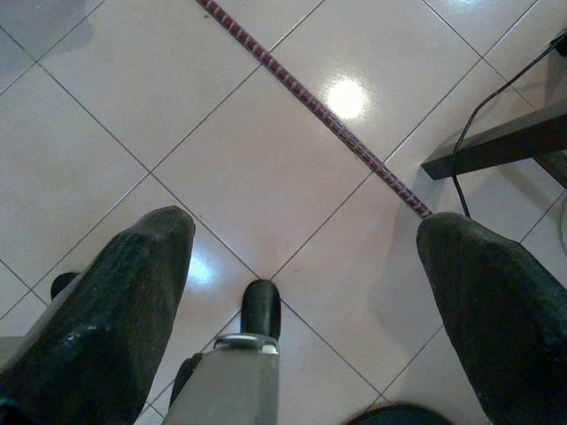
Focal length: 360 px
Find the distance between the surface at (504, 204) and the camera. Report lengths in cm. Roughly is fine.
68cm, roughly.
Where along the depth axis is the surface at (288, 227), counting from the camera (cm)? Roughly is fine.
About 65cm.
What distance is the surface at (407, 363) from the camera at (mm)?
That's 655mm.
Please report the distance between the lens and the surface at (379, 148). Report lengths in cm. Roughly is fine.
Maybe 66cm.
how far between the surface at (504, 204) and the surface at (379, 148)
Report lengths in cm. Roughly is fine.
Approximately 26cm.
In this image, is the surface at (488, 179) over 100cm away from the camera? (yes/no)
No.
